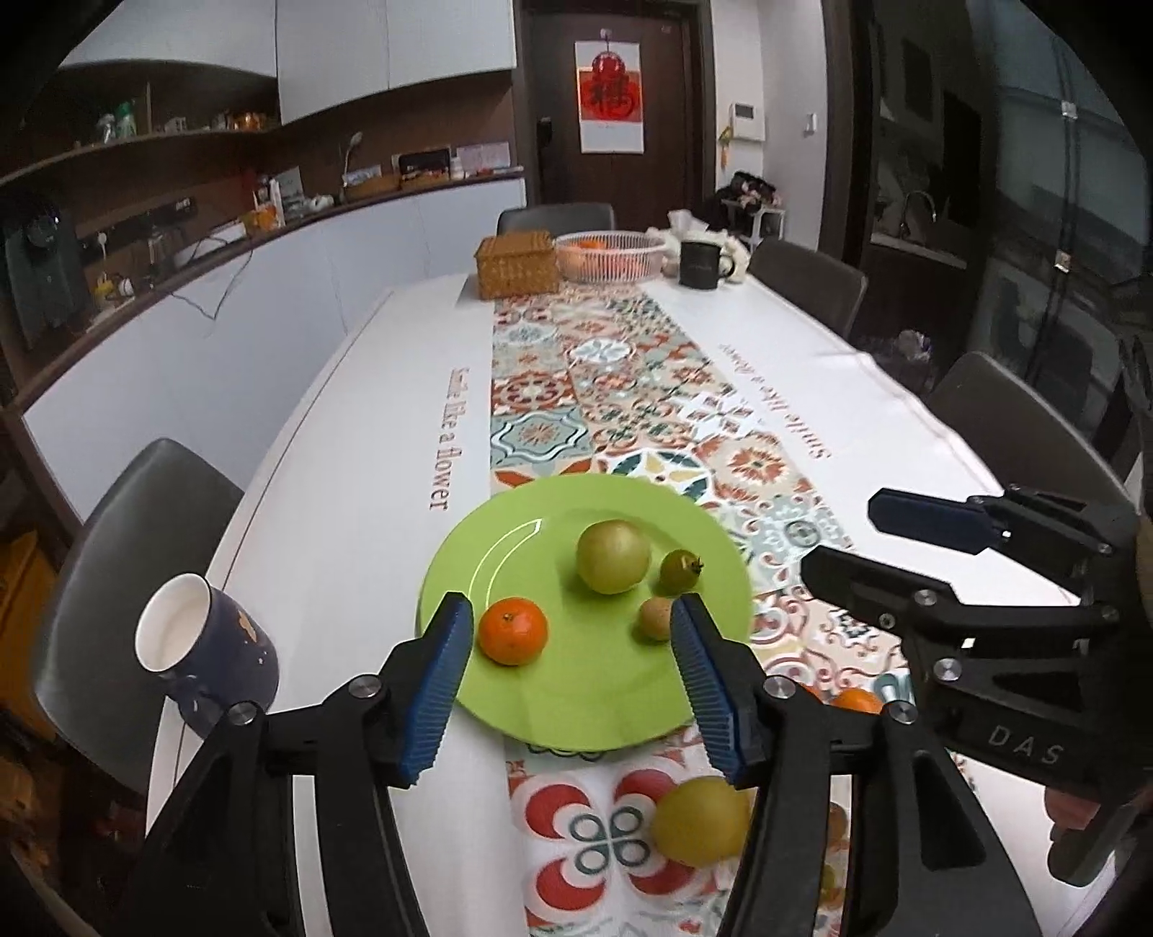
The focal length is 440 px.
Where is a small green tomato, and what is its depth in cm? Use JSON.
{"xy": [682, 571], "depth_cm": 28.0}
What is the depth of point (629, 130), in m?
1.712
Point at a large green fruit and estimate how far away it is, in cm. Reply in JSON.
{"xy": [613, 557], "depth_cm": 27.1}
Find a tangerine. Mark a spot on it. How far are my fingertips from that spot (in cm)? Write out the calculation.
Where the fingertips would meet: at (570, 605), depth ≈ 13.1 cm
Tangerine: at (512, 631), depth ≈ 24.4 cm
Ahead = object depth - fingertip depth = 24.4 - 13.1 = 11.3 cm
Right of the fingertips ≈ -3.3 cm
Down from the fingertips ≈ 4.6 cm
Total distance = √(ahead² + right² + down²) = √(11.3² + (-3.3)² + 4.6²) = 12.6 cm
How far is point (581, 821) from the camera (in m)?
0.189
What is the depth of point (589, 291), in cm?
82.1
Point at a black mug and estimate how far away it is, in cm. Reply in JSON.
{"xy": [701, 265], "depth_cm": 78.6}
